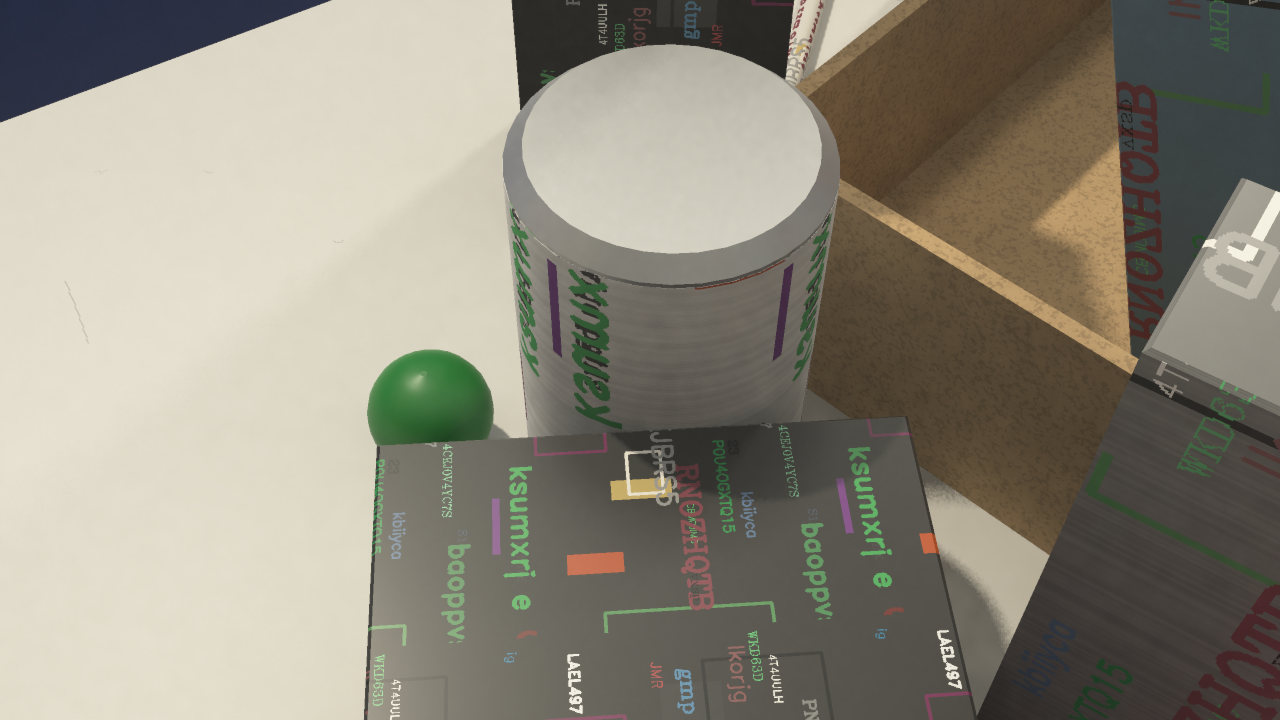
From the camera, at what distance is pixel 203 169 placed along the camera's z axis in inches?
17.51

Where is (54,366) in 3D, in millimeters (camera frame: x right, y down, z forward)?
(-162, 2, 397)

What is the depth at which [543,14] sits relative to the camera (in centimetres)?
34.8

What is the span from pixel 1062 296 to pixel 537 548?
0.661 ft

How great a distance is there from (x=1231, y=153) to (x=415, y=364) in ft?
0.64

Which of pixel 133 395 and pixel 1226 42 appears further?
pixel 133 395

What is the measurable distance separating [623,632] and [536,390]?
0.07m

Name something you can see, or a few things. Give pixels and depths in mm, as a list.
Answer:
- can (667, 242): 262 mm

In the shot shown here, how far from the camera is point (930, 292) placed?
0.33 metres

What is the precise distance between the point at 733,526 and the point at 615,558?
0.02 meters

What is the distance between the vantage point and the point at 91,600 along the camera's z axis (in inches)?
13.88

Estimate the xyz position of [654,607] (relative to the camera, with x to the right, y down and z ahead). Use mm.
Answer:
(3, 46, 269)

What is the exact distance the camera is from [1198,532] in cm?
21.1

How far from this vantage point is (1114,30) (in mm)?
316

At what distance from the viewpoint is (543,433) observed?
0.32 meters

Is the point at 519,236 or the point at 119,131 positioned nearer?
the point at 519,236

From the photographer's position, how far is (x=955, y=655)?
0.865 ft
